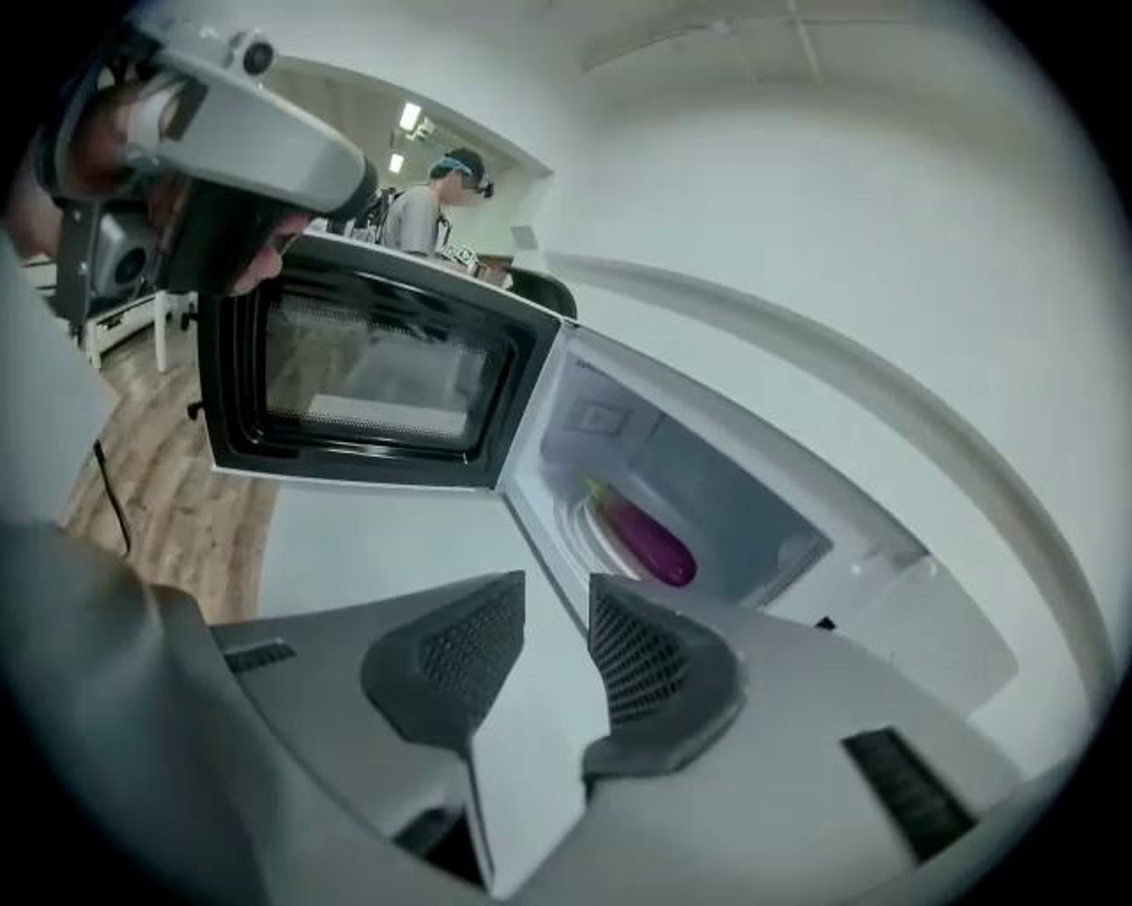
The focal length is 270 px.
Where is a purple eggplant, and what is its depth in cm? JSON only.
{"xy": [650, 542], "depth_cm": 29.4}
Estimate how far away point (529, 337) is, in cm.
26.5
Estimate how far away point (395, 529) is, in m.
0.261
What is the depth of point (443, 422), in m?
0.293
